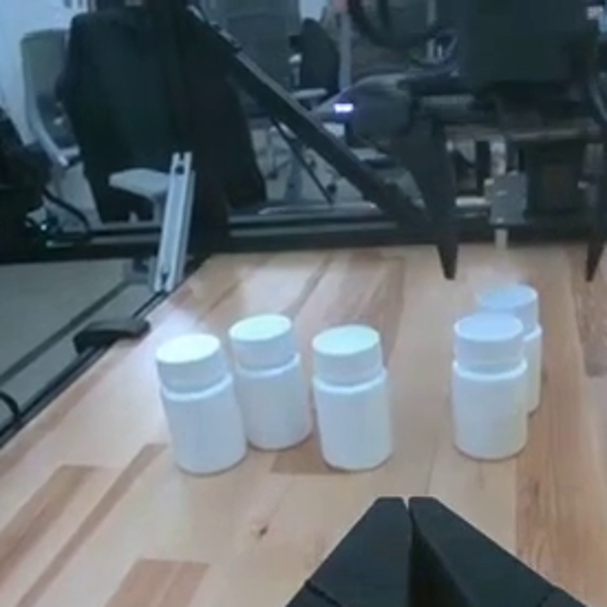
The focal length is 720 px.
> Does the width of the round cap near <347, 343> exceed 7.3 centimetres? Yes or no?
no
